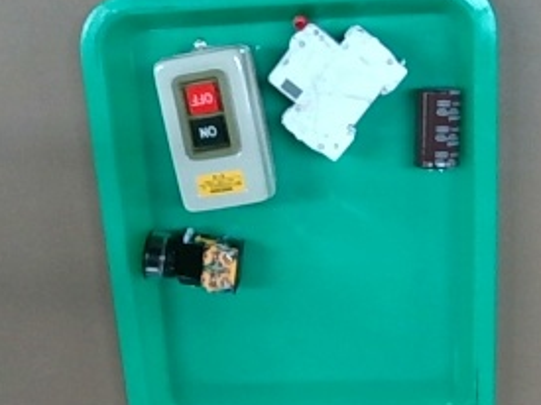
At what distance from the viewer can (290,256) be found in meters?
0.544

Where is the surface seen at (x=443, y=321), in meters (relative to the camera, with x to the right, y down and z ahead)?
(0.125, 0.086, 0.540)

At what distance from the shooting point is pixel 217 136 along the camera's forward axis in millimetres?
478

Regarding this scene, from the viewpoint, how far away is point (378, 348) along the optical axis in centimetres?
55.1

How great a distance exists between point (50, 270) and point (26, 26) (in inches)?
6.84

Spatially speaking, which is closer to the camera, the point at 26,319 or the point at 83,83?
the point at 83,83

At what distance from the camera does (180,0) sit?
0.491 meters

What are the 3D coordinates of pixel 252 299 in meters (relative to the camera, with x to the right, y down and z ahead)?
(-0.012, 0.072, 0.555)

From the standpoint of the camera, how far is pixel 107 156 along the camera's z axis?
516 millimetres

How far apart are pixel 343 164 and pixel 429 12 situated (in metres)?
0.113

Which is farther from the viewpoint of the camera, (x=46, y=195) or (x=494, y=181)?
(x=46, y=195)

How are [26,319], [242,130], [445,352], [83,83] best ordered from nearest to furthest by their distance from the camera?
[242,130], [83,83], [445,352], [26,319]

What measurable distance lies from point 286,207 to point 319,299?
0.237ft

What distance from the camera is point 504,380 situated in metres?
0.545

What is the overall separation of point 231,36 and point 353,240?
0.161 m

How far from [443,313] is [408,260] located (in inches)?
1.87

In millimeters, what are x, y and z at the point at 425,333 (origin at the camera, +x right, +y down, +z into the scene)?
(113, 95, 544)

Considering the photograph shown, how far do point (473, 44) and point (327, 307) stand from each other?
208 mm

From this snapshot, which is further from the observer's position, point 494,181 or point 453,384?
point 453,384

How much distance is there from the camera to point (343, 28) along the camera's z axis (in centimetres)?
49.9

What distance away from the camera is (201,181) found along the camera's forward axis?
19.18 inches

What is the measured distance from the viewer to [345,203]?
20.83 inches

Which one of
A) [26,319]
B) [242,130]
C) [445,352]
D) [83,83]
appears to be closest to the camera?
[242,130]
